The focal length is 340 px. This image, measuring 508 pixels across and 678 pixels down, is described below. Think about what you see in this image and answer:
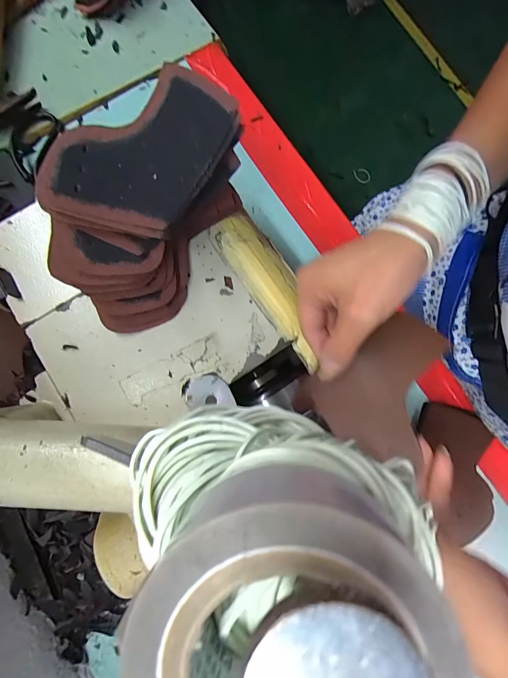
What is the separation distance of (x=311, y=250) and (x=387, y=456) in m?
0.282

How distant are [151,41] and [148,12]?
46mm

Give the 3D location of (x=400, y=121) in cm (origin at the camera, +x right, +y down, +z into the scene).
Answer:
(61.2, -90.6, 142.5)

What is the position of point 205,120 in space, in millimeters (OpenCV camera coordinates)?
(-33, -151, 237)

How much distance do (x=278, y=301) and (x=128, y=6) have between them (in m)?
0.515

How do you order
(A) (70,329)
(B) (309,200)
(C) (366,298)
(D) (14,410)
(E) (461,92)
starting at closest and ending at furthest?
(C) (366,298) < (D) (14,410) < (A) (70,329) < (B) (309,200) < (E) (461,92)

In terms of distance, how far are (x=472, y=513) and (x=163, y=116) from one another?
1.608 feet

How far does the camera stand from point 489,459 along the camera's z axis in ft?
1.367

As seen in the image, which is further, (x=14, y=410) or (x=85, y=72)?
(x=85, y=72)

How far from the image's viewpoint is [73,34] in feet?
1.550

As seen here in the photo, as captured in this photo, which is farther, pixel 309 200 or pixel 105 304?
pixel 309 200

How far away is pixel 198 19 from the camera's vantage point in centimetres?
48.1

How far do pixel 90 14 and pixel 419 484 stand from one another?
66.5 centimetres

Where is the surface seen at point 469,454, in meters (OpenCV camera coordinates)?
(0.248, 0.133, 0.393)

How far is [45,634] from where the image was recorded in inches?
13.94

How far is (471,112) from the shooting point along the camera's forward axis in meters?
0.235

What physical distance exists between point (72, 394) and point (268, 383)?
0.523 feet

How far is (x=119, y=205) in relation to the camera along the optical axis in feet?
0.759

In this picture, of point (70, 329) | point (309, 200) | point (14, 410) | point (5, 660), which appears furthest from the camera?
point (309, 200)

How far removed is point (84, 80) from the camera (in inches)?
18.65

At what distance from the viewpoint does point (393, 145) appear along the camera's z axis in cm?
152.1

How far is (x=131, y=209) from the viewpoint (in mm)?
232

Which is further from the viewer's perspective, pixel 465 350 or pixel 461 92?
pixel 461 92
